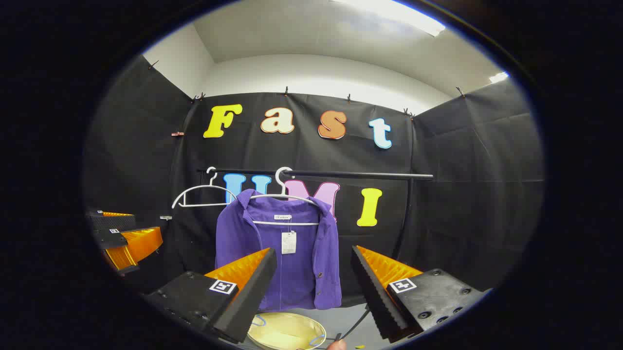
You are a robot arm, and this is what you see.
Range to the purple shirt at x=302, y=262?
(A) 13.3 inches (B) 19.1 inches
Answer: (B)
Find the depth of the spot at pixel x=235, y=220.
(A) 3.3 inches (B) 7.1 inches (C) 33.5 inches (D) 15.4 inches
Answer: (D)
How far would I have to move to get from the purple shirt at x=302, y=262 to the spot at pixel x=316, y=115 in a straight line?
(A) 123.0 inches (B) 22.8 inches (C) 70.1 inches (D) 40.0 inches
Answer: (D)
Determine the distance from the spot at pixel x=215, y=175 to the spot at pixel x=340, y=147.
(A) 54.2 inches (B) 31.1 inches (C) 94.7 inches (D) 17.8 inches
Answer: (B)
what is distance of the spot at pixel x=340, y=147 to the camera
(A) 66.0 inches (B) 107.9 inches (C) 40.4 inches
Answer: (C)
